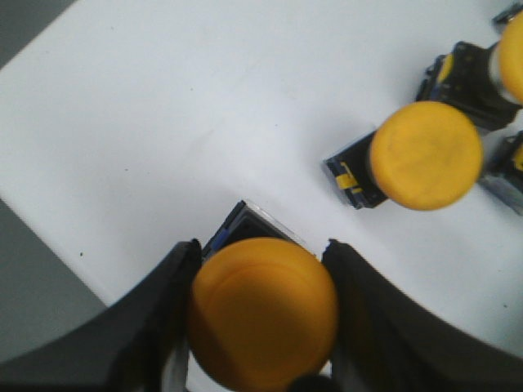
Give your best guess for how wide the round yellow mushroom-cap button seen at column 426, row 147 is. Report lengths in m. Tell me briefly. It measures about 0.037 meters.
